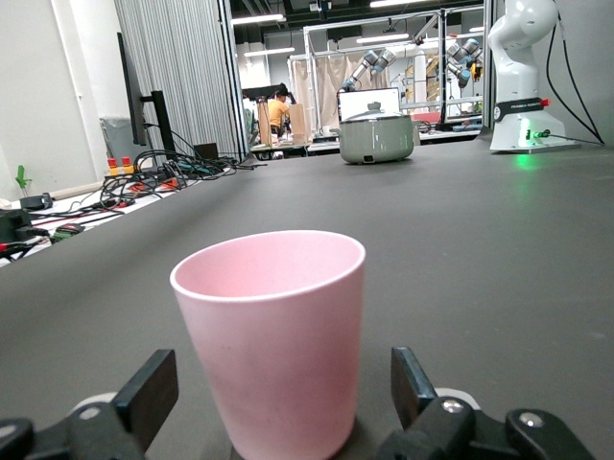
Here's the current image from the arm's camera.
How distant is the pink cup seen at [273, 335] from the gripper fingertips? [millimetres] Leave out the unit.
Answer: 56
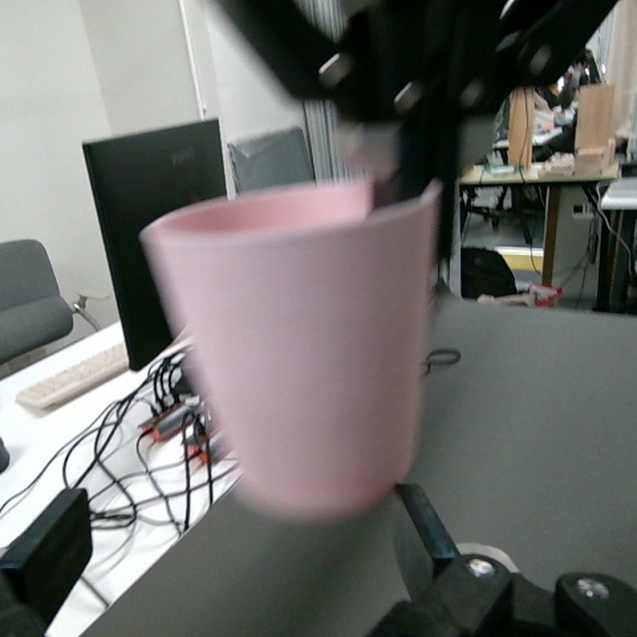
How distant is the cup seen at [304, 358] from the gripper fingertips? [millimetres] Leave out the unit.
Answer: 56
